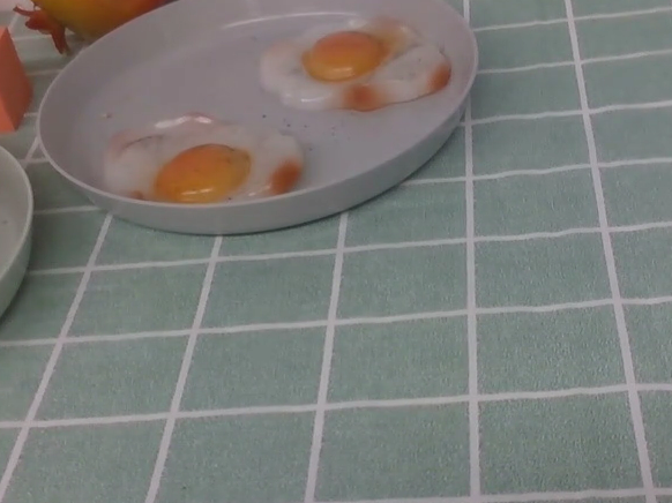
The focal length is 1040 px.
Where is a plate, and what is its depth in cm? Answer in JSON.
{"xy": [165, 69], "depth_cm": 49.7}
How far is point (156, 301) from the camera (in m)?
0.378
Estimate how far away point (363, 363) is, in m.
0.340
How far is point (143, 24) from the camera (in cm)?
50.0
